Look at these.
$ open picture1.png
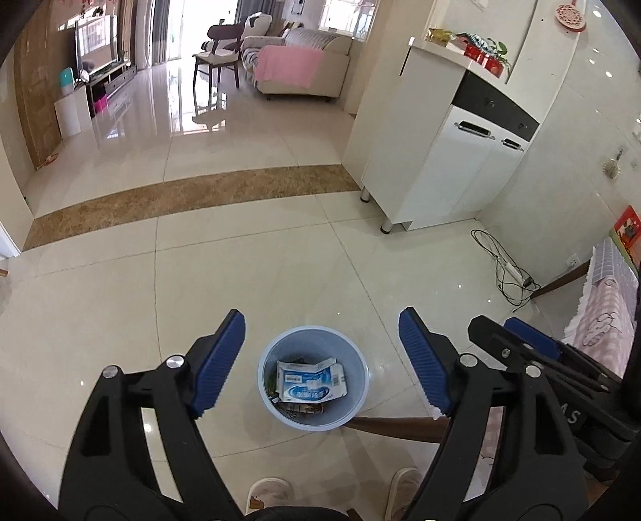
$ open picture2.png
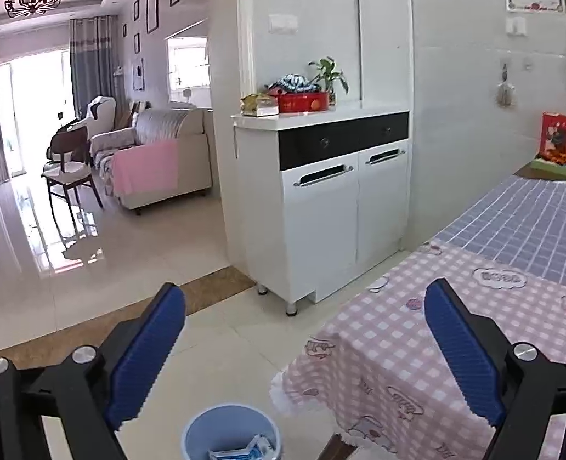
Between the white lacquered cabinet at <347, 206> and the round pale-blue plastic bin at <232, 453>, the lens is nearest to the round pale-blue plastic bin.
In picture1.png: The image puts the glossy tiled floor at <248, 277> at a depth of 88 cm.
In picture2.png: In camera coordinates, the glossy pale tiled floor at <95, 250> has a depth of 217 cm.
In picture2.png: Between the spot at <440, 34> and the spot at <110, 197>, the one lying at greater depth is the spot at <110, 197>.
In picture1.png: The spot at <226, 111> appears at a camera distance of 174 cm.
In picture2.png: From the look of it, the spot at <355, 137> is 141 cm from the camera.
